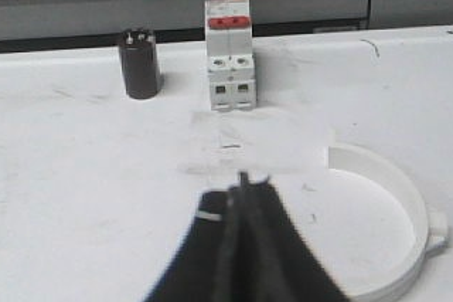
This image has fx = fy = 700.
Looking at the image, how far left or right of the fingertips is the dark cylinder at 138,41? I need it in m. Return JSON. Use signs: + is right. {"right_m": -0.076}
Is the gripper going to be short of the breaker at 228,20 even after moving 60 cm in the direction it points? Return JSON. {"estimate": false}
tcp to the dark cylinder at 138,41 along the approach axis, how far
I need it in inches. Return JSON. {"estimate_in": 15.9}
